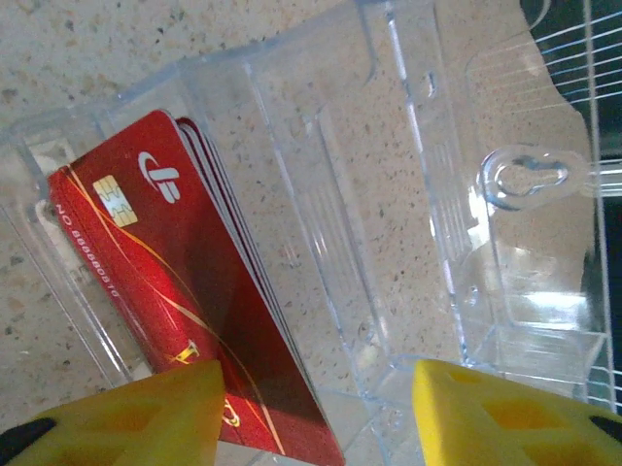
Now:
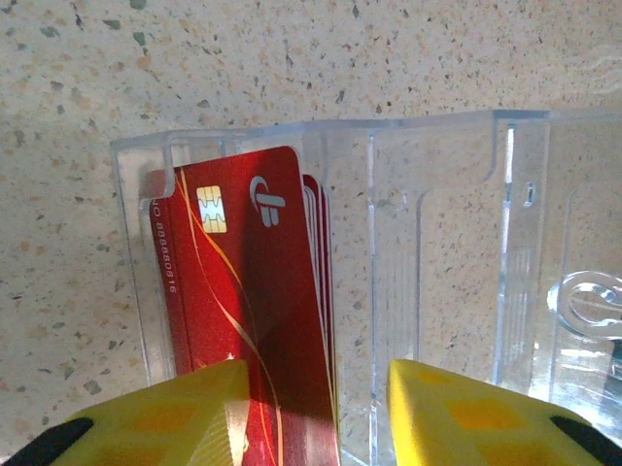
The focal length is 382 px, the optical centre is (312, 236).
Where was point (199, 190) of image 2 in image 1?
moved
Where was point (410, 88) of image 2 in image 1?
[415, 257]
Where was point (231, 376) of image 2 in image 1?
on the gripper
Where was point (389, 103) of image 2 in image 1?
[402, 271]
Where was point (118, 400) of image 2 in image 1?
on the gripper
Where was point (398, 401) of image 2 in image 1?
on the gripper
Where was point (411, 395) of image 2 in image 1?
on the gripper
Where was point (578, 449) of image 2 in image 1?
on the gripper
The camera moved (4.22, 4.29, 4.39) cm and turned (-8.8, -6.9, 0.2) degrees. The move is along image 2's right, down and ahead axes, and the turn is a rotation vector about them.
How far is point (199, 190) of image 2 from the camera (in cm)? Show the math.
Match in image 1: it moved, so can't triangulate
Depth by eye ≈ 8.8 cm
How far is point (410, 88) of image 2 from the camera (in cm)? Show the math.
Match in image 1: (415, 257)
Lens distortion: small
Without the rotation = (415, 257) rotated by (8.8, 6.9, -0.2) degrees = (467, 197)
Parallax in y = 197 − 88 = 109 px
Pixels from centre = 197 − 236 = -39 px
Depth = (focal length × move down − pixels from centre × move ahead) ÷ parallax = (382 × 4.29 − (-39) × 4.39) ÷ 109 = (1638.78 − (-171.21)) ÷ 109 = 1809.99 ÷ 109 = 16.6 cm
